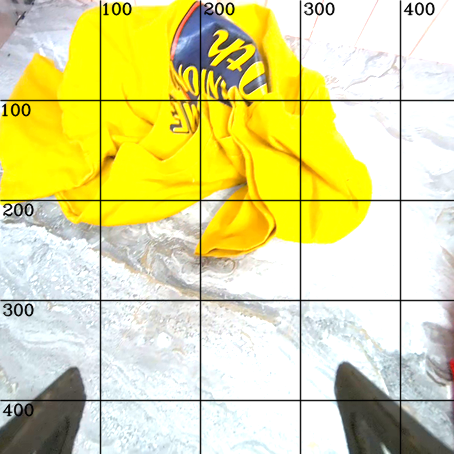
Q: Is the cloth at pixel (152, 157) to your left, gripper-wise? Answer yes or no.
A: yes
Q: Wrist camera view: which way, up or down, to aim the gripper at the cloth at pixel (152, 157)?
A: up
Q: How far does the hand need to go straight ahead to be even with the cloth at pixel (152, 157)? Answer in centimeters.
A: 14.6 cm
